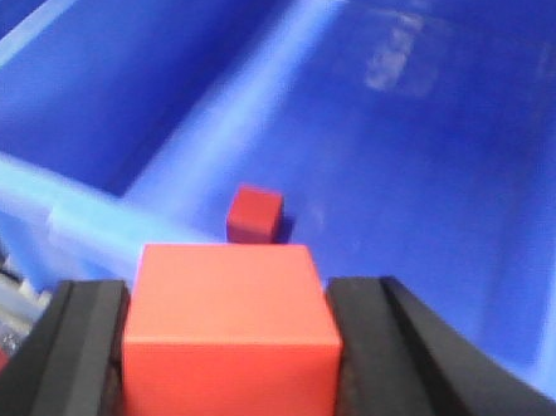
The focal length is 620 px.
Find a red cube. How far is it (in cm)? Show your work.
Position in the image: (255, 211)
Edges: (229, 211), (280, 223)
Size in pixels = √((280 - 229)² + (223 - 211)²) = 52 px
True size ≈ 3.7 cm
Depth = focal length × true size / size in pixels = 620 × 3.7 / 52 = 44.1 cm
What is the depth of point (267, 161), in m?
0.51
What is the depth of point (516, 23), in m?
0.58
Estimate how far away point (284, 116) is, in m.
0.55
